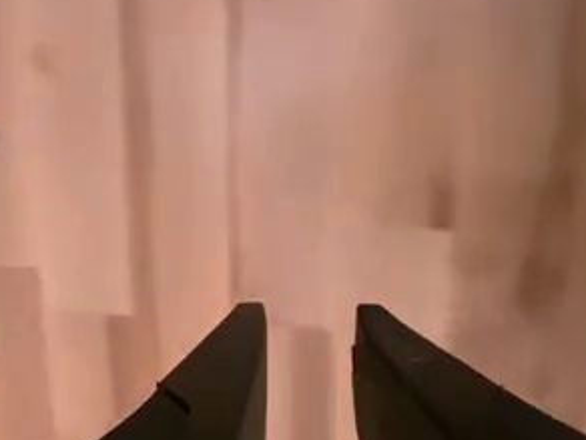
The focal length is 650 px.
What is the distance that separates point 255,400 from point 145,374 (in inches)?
8.69

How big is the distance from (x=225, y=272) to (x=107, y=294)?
0.055 metres

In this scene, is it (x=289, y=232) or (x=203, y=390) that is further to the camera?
(x=289, y=232)

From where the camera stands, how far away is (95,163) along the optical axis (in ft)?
0.879

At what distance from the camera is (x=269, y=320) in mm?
274

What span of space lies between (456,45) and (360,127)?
0.148 ft

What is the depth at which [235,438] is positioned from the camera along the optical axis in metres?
0.064

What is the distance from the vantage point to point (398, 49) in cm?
24.4

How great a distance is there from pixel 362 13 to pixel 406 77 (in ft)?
0.094

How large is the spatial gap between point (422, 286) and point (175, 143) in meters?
0.114

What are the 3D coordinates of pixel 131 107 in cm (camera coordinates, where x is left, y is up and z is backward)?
(6.5, 4.5, -26.1)

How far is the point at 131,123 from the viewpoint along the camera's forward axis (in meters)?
0.263

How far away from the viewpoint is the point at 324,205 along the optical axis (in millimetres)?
260

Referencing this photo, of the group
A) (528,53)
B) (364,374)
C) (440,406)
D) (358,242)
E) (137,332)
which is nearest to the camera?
(440,406)

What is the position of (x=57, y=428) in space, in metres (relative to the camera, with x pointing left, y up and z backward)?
(0.111, -0.098, -0.299)

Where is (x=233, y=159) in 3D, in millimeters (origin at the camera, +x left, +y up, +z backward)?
(24, 24, -261)

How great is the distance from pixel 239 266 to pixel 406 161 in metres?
0.079

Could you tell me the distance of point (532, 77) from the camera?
0.241 meters

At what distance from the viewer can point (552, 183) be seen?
0.248 m

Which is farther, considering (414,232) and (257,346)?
(414,232)

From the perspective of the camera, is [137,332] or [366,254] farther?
[137,332]

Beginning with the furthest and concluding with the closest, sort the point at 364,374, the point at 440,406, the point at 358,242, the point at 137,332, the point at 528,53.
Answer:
1. the point at 137,332
2. the point at 358,242
3. the point at 528,53
4. the point at 364,374
5. the point at 440,406

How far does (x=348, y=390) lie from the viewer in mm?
277
